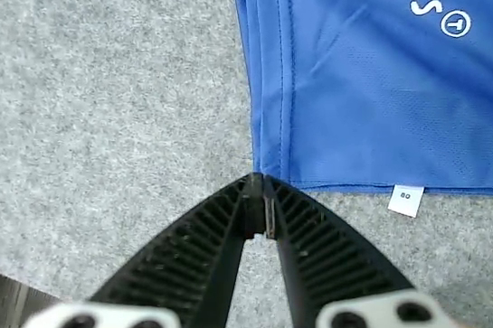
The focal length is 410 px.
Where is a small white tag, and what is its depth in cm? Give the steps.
Location: (404, 200)
Endpoints: (391, 194), (419, 202)
Apparent span = sqrt((419 - 391)^2 + (202 - 194)^2) = 29 px
Physical span: about 1.5 cm
Depth = focal length * physical span / apparent span = 410 * 1.5 / 29 = 21.2 cm
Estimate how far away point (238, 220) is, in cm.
11.3
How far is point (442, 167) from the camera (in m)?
0.206
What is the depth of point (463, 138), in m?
0.202
